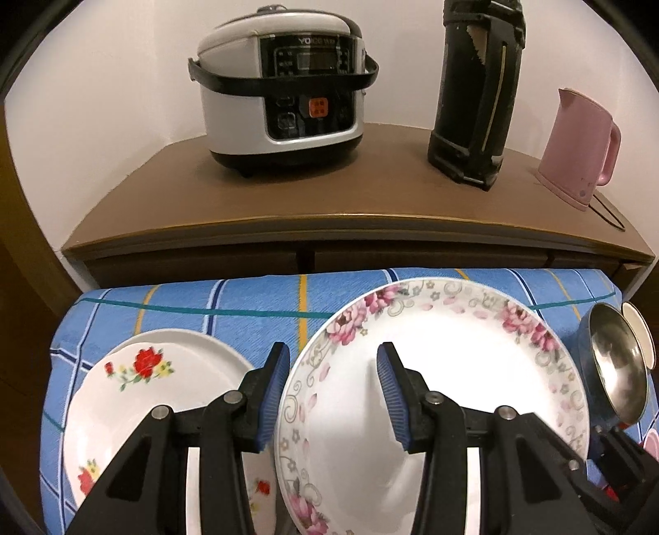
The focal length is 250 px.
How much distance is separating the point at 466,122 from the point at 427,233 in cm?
16.4

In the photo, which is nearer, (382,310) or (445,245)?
(382,310)

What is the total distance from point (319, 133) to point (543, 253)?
0.33m

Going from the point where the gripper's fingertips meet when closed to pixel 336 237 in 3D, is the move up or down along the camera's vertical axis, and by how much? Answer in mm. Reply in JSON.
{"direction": "up", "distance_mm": 77}

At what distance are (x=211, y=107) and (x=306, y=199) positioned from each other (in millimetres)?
156

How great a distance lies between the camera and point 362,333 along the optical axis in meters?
0.14

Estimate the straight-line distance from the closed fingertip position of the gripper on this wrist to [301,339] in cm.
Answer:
6.1

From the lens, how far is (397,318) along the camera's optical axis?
150 mm

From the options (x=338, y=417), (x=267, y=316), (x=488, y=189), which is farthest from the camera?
(x=488, y=189)

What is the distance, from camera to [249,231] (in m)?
0.23

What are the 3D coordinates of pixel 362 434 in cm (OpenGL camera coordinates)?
(1.5, -7.5, -10.8)

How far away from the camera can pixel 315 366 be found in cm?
12.0

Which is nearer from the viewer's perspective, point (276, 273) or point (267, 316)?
point (267, 316)

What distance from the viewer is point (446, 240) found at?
24.1 centimetres

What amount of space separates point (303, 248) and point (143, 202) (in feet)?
0.78

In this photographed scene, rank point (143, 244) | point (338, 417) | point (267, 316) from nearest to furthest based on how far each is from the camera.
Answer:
point (338, 417)
point (267, 316)
point (143, 244)

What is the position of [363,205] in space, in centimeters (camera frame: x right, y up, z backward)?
(3.0, 7.3, -23.1)

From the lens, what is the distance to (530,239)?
23.8cm

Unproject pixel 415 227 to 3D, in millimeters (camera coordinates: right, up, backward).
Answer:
(81, 53, -230)

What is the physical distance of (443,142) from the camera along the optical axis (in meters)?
0.28

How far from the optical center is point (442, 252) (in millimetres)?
254

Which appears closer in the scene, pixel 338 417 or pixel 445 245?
pixel 338 417

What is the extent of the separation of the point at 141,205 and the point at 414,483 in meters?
0.39

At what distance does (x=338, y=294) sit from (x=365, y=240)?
0.219ft

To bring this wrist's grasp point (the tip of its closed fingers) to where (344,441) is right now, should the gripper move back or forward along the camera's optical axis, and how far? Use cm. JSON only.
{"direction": "back", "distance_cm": 2.5}

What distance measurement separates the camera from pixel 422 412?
0.07 m

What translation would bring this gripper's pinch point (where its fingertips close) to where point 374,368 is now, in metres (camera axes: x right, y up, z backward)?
(0.024, -0.012, -0.002)
